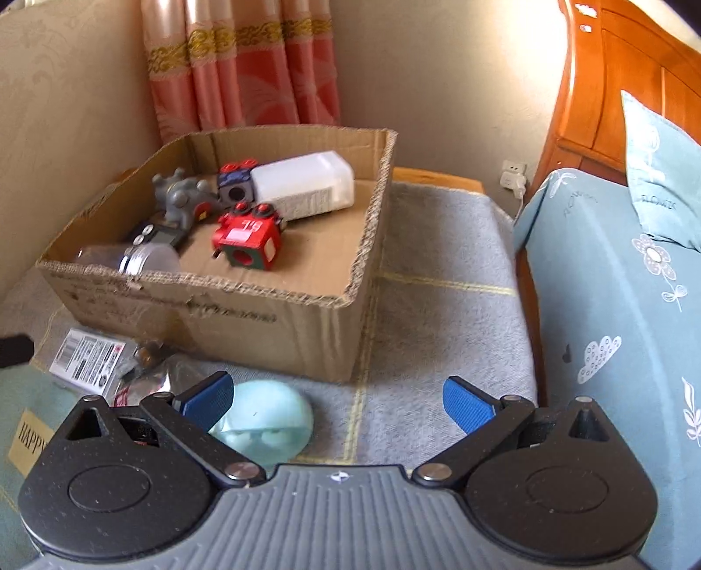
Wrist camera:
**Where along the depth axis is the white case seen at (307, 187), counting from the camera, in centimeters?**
26.6 cm

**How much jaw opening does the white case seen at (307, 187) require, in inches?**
3.4 in

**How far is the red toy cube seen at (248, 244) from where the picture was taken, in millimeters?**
223 mm

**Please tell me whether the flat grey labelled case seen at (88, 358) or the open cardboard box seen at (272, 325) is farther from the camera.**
The flat grey labelled case

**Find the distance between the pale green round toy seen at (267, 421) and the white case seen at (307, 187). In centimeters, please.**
19.2 cm

